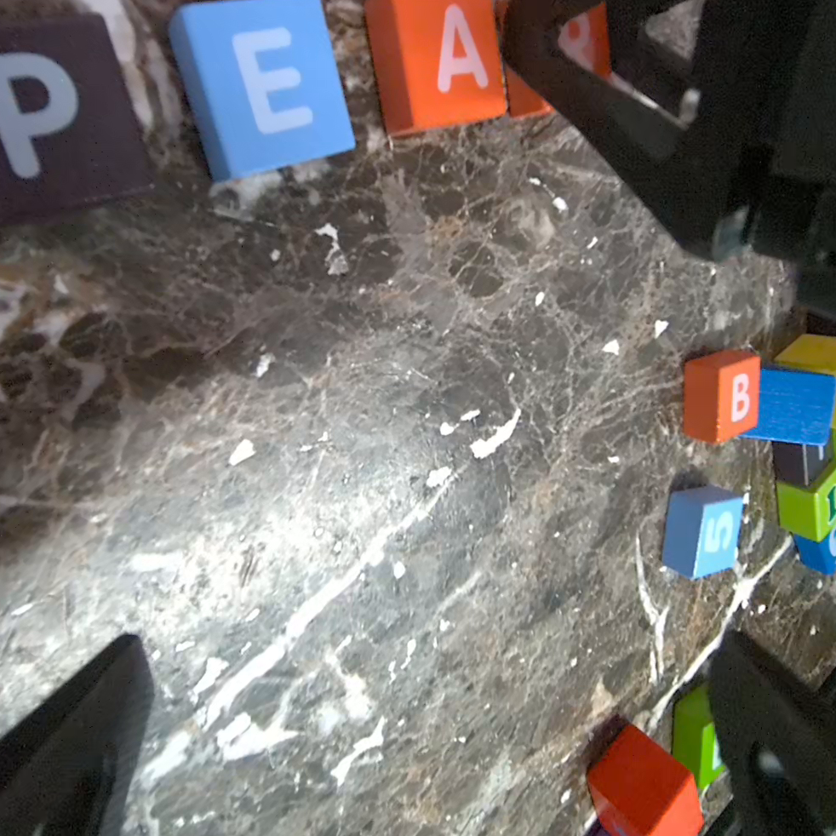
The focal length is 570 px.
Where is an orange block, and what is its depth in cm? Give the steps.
Position in the image: (433, 36)
Edge pixels: (374, 62), (497, 41)
Apparent span = sqrt((497 - 374)^2 + (62 - 41)^2) = 125 px
Real span: about 3.2 cm
Distance from the camera = focal length * real span / apparent span = 570 * 3.2 / 125 = 14.6 cm
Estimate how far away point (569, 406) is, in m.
0.199
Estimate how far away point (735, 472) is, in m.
0.268
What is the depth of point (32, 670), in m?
0.117
